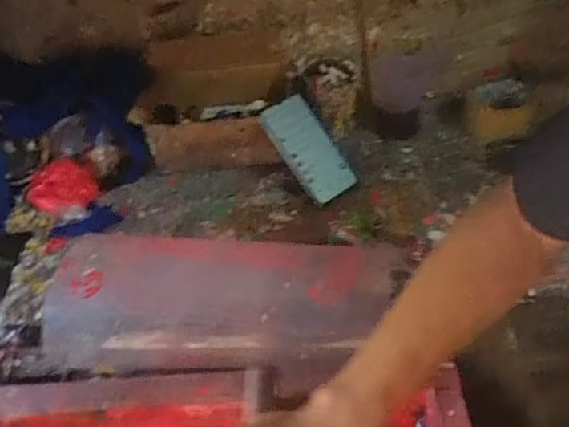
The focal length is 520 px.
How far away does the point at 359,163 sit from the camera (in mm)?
765

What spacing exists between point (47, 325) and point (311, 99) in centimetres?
46.5

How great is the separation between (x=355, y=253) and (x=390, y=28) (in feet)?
1.34

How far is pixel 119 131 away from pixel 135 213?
0.12 metres

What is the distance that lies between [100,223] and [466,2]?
63.4 centimetres

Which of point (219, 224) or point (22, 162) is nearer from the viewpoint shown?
point (219, 224)

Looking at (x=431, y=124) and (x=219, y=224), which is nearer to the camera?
(x=219, y=224)

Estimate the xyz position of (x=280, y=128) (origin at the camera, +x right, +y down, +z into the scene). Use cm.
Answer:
(-0.5, -11.7, 71.1)

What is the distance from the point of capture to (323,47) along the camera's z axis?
0.83 meters

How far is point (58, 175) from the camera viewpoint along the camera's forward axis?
2.459 ft

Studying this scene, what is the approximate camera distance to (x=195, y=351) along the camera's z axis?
518 mm

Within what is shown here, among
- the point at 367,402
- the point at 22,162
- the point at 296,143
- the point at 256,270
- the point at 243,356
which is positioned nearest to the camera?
the point at 367,402

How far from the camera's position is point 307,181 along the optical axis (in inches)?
28.11

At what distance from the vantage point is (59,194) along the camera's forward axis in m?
0.74

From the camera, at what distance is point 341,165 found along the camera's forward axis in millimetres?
737

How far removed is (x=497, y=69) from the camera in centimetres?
86.4

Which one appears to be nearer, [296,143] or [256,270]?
[256,270]

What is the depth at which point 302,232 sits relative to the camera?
695 mm

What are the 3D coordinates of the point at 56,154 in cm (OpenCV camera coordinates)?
(-35.2, -9.1, 80.3)

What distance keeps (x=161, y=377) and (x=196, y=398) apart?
42 millimetres

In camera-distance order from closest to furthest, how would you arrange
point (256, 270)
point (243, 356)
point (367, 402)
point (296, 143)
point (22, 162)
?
point (367, 402) → point (243, 356) → point (256, 270) → point (296, 143) → point (22, 162)

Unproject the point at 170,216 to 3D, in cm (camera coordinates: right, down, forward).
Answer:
(-16.1, 0.4, 73.3)

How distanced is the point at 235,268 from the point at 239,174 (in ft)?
0.73
